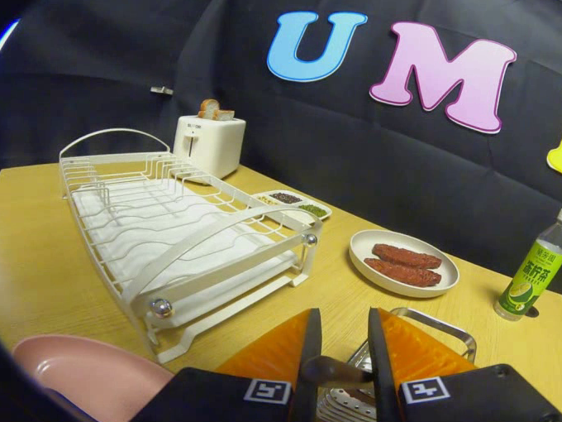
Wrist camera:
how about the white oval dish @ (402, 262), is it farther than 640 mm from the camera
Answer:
No
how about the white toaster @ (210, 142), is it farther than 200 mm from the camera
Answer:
Yes
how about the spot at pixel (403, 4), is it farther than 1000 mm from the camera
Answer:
No
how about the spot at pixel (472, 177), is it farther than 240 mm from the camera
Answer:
Yes
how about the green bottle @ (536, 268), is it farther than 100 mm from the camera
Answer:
Yes
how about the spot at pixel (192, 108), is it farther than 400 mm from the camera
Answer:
Yes
